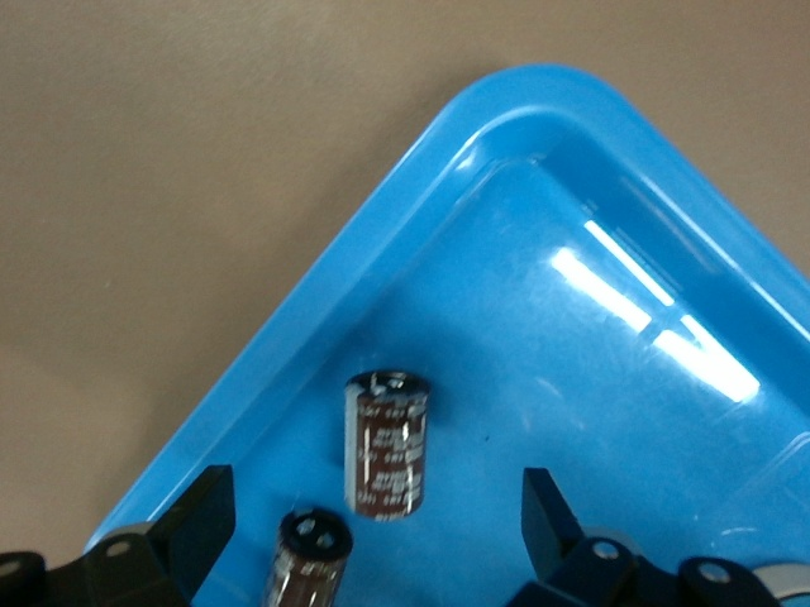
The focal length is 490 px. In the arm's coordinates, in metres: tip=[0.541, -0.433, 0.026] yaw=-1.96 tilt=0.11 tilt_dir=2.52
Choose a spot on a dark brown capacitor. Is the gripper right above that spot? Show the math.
Dark brown capacitor: pixel (386, 401)
Where the gripper would land: (379, 488)
Gap right in the picture ≈ 0.004 m
Gap up in the picture ≈ 0.031 m
Picture right, in the arm's axes = (cos(yaw), sin(yaw)) = (cos(-1.96), sin(-1.96)) = (-0.379, -0.925)
Picture up, in the arm's axes = (-sin(yaw), cos(yaw)) = (0.925, -0.379)
Move = gap right · picture right + gap up · picture up = 0.004 · (-0.379, -0.925) + 0.031 · (0.925, -0.379) = (0.027, -0.015) m
Goal = tip + move = (0.541, -0.433) + (0.027, -0.015) = (0.568, -0.448) m
Distance to move = √(0.027² + (-0.015)²) = 0.031 m
Lined up (within 0.02 m)? 0.031 ≥ 0.02, so no
